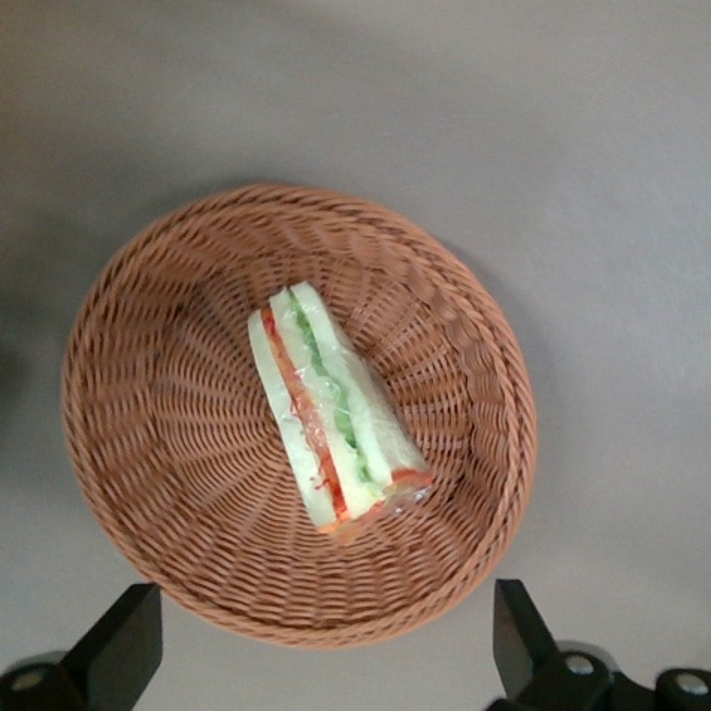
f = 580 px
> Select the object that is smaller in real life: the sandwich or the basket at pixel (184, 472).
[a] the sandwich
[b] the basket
a
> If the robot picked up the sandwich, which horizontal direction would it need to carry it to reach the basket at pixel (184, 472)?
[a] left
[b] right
a
